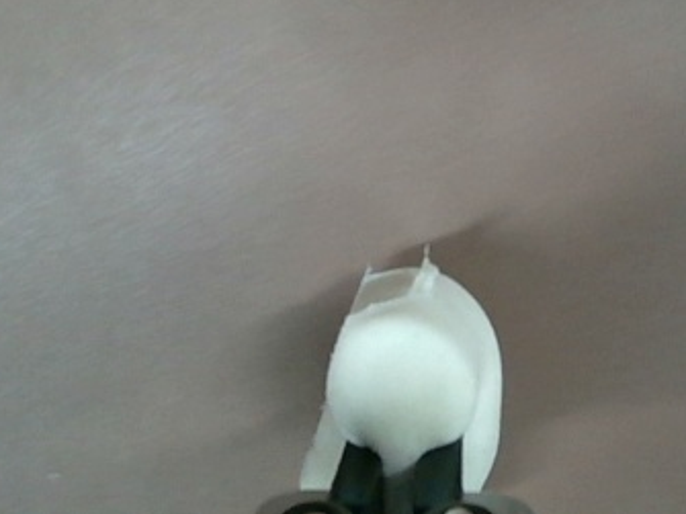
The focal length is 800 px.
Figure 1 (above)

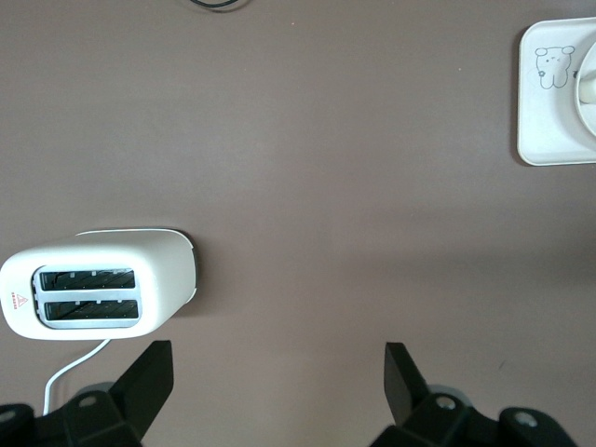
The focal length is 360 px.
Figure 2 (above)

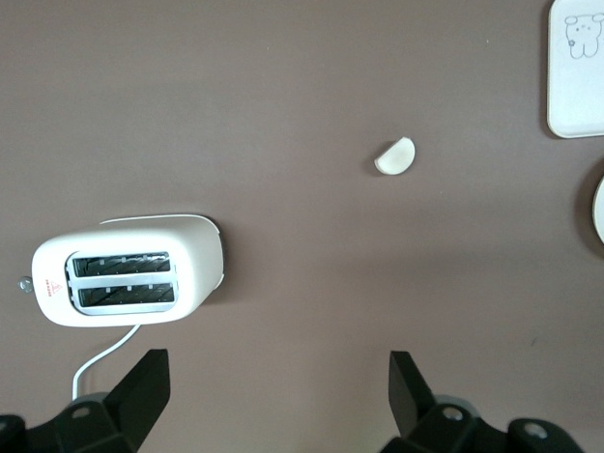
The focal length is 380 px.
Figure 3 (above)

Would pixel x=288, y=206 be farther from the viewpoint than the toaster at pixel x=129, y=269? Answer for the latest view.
Yes.
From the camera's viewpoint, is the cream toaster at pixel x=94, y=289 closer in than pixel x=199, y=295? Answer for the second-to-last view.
Yes.
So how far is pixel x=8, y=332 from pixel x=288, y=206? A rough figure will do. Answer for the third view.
Roughly 0.56 m.
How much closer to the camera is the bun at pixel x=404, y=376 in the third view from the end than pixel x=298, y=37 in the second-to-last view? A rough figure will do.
0.43 m.
